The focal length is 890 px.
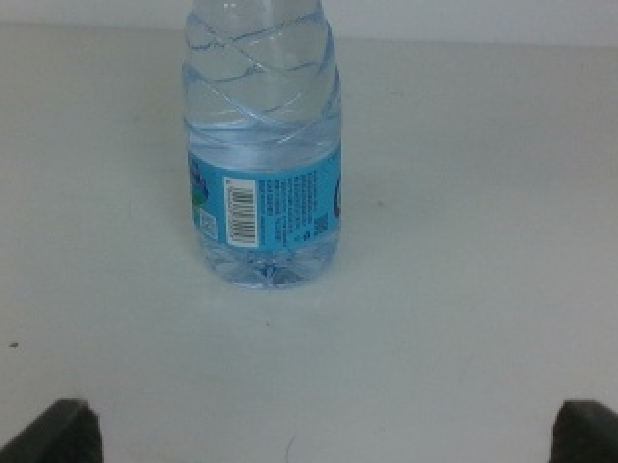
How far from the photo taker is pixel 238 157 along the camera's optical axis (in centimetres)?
35.0

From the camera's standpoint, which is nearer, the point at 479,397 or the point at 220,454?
the point at 220,454

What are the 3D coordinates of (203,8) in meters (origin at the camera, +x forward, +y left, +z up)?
(0.332, 0.040, 0.084)

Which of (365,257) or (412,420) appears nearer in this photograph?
(412,420)

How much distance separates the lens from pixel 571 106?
0.552 m

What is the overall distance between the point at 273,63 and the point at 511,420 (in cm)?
16.0

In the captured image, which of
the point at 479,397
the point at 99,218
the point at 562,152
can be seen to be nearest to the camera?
the point at 479,397

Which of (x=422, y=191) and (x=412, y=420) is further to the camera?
(x=422, y=191)

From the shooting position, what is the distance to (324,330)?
0.376 meters

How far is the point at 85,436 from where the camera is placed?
106mm

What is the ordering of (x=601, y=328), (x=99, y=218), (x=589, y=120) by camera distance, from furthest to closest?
(x=589, y=120)
(x=99, y=218)
(x=601, y=328)

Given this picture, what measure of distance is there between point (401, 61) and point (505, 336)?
286 mm

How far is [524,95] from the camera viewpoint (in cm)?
56.7

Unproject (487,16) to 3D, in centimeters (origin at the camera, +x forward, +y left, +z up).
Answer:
(62.3, -12.4, 15.0)

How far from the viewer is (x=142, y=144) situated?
511 millimetres

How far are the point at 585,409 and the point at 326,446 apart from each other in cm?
21.9

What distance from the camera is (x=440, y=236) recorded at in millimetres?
436

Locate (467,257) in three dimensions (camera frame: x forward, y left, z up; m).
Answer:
(0.420, -0.075, -0.012)

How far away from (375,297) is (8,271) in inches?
6.68

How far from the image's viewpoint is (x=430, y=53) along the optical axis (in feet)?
2.035

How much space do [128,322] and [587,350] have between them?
191 millimetres

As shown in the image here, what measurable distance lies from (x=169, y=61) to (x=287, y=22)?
0.979 feet

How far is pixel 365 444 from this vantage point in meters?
0.324
